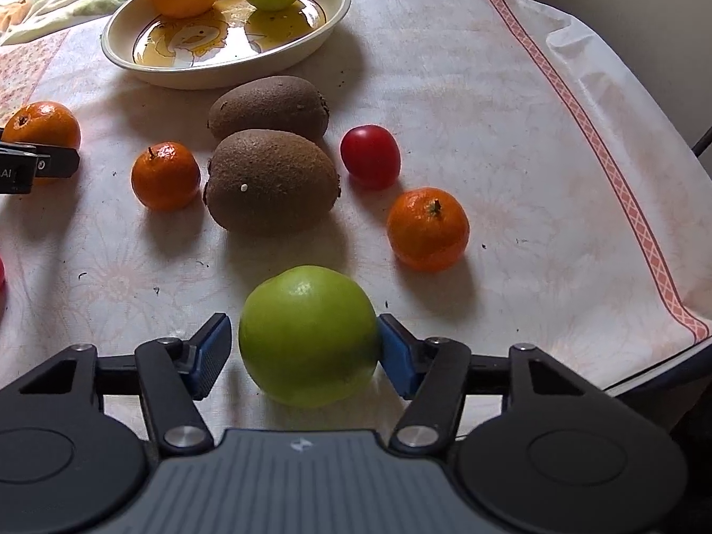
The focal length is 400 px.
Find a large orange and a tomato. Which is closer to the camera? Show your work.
Large orange: at (427, 224), depth ≈ 16.5 cm
Tomato: at (368, 147), depth ≈ 19.6 cm
Depths: 16.5 < 19.6
Answer: large orange
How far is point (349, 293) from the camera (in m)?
0.121
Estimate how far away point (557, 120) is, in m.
0.236
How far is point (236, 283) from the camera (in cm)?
18.5
